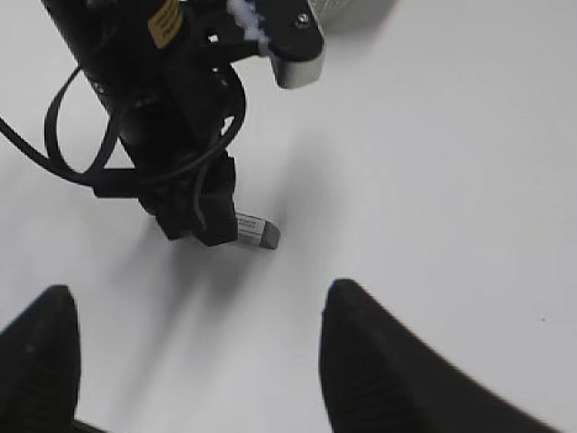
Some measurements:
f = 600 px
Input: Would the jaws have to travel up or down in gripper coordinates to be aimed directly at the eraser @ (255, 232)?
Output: Down.
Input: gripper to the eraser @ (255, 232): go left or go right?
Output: Right.
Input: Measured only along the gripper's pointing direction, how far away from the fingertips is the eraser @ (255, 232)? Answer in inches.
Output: 9.5 in.
